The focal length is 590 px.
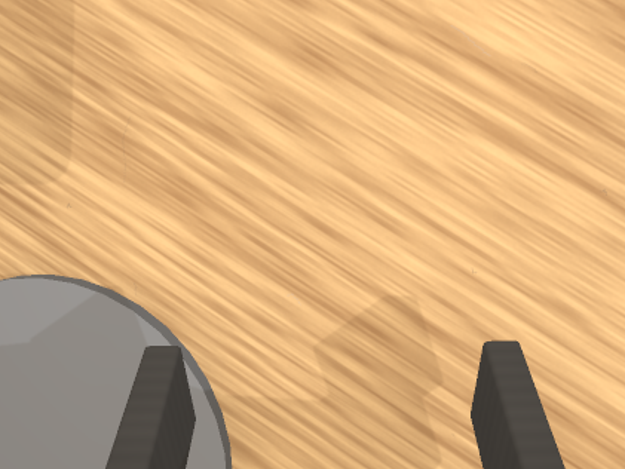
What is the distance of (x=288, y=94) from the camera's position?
5.12 inches

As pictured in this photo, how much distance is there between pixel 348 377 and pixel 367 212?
0.038 metres

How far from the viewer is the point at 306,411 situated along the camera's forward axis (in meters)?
0.141

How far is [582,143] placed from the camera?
0.120m

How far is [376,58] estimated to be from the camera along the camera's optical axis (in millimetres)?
125

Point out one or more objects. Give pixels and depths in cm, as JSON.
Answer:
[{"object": "coaster", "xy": [33, 414], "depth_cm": 15.1}]

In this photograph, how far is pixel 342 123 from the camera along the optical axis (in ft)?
0.423

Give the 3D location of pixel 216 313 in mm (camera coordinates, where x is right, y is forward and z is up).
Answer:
(-23, 142, -18)

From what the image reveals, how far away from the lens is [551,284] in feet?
0.414

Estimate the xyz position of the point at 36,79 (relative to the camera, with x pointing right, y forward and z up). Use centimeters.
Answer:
(-6.6, 14.1, 3.7)

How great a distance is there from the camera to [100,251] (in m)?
0.145

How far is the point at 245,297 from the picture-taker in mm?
140
